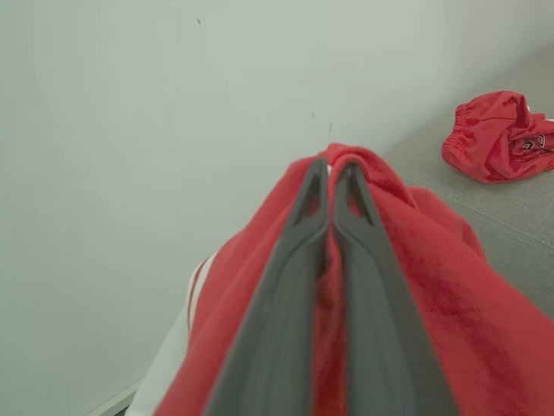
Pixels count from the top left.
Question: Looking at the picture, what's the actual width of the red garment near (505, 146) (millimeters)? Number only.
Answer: 151

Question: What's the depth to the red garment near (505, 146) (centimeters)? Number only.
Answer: 48.2

